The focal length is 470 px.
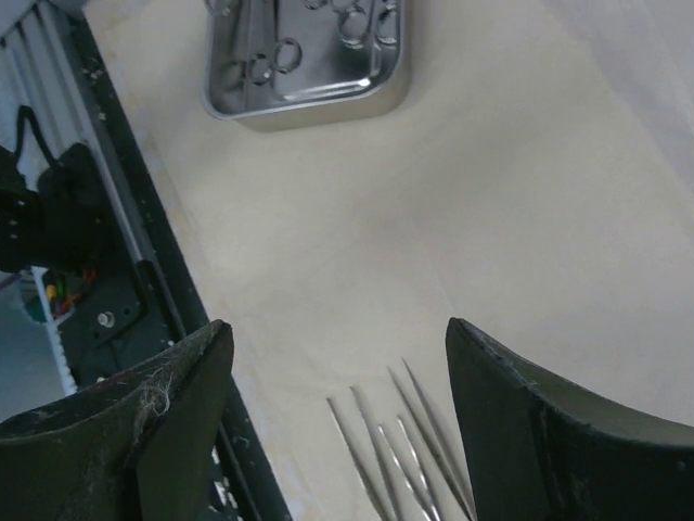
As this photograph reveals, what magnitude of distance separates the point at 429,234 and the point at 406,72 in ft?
0.381

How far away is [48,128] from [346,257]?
377mm

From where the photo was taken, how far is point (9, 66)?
1.753 ft

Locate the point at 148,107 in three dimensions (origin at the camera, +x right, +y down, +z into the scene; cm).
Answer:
(-18.7, -14.3, 44.0)

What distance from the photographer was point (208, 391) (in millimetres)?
121

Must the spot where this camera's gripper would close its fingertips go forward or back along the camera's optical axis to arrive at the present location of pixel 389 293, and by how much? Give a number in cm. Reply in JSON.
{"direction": "forward", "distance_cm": 17.1}

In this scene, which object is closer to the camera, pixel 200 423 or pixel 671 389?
pixel 200 423

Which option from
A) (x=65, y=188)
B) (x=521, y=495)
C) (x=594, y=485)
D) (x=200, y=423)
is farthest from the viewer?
(x=65, y=188)

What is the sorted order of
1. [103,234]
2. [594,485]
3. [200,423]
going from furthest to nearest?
[103,234] → [200,423] → [594,485]

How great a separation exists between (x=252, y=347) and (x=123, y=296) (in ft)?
0.444

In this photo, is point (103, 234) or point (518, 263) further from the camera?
point (103, 234)

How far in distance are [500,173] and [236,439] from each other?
0.889 feet

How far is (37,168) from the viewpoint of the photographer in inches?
19.17

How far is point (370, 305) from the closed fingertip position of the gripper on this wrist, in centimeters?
17.6

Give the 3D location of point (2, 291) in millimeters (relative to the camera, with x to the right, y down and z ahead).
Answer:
(-356, 32, 483)

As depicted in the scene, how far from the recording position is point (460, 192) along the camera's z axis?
310 mm

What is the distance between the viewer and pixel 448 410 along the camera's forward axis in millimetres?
293

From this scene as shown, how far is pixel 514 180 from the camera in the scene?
29.6cm

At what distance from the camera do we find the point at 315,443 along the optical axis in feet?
1.069

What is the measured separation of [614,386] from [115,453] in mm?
266

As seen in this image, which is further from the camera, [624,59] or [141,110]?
[141,110]

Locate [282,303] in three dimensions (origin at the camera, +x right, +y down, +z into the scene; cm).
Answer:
(-4.8, 3.2, 35.2)

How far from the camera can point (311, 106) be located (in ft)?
1.107

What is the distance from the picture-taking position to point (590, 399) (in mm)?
85

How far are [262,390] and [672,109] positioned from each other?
12.63 inches

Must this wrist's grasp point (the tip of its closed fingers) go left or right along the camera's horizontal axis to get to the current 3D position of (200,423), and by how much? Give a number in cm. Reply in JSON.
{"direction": "left", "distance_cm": 3.4}

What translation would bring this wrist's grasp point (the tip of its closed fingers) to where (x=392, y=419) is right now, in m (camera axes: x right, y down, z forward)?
(0.032, 0.083, 0.158)
